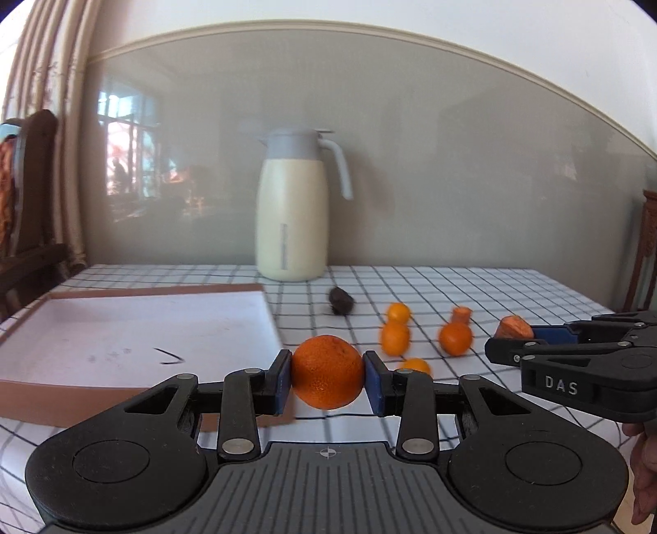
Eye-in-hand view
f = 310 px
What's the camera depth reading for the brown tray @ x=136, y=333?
Approximately 0.33 m
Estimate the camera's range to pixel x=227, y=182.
Approximately 0.62 m
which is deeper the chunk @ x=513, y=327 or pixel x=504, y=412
The chunk @ x=513, y=327
